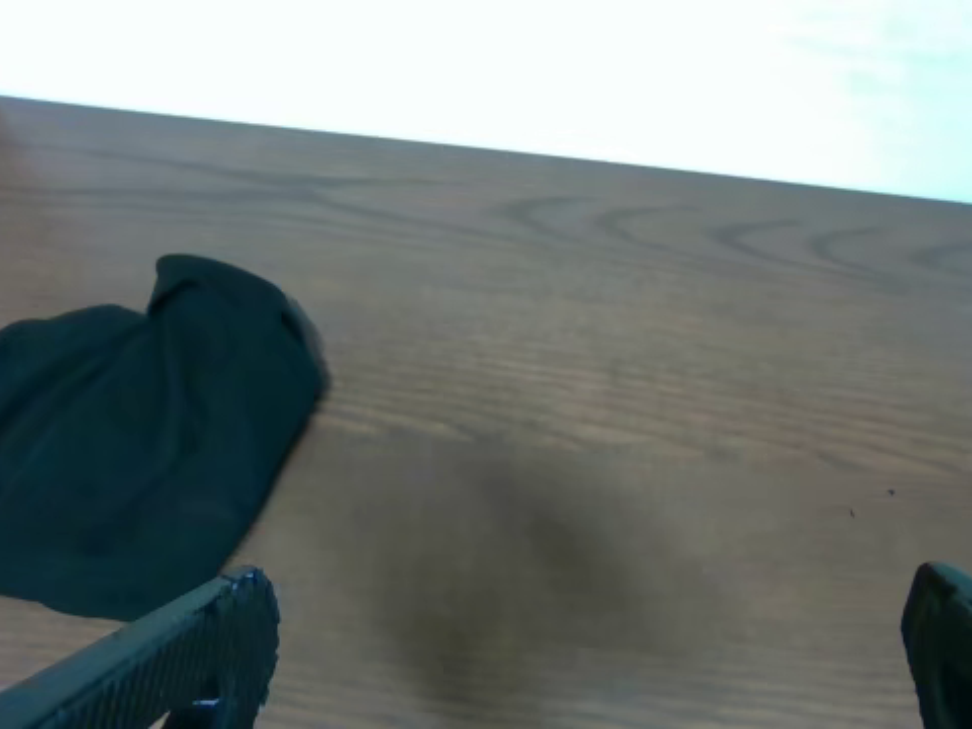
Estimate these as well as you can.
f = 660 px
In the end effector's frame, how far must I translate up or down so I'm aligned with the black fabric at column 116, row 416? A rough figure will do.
0.12 m down.
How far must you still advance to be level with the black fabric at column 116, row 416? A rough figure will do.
Approximately 0.25 m.
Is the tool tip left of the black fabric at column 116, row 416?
no
